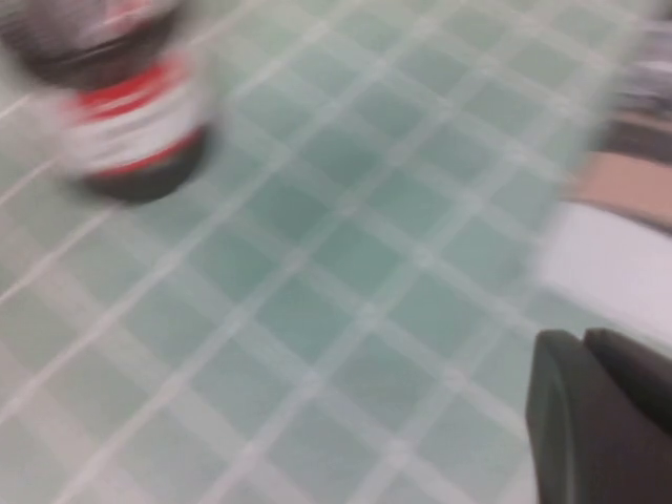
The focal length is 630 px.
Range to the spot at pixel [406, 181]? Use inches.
13.2

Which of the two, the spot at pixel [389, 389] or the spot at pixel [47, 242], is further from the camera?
spot at pixel [47, 242]

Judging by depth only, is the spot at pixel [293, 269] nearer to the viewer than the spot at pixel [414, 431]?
nope

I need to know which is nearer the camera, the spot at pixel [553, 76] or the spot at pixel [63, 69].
spot at pixel [63, 69]

